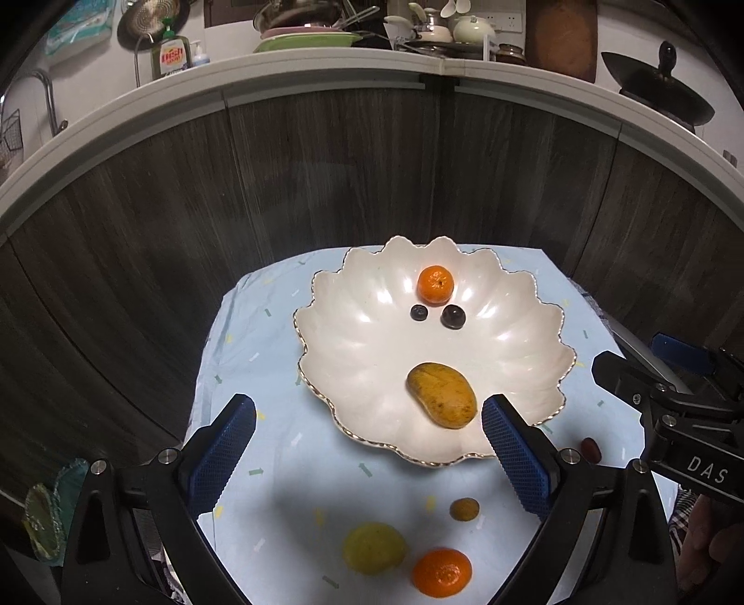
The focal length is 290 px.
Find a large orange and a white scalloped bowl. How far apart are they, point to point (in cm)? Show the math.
Large orange: at (435, 286), depth ~ 33.9 cm
White scalloped bowl: at (362, 341), depth ~ 32.5 cm
Difference across the image ~ 10.8 cm
Depth difference = 33.9 - 32.5 = 1.4 cm
Straight-line distance = sqrt(difference across the image**2 + depth difference**2) = sqrt(10.8**2 + 1.4**2) = 10.9 cm
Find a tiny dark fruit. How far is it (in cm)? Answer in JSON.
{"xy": [453, 316], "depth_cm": 32.3}
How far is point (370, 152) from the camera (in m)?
0.48
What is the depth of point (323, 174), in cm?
45.4
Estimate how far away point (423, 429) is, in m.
0.25
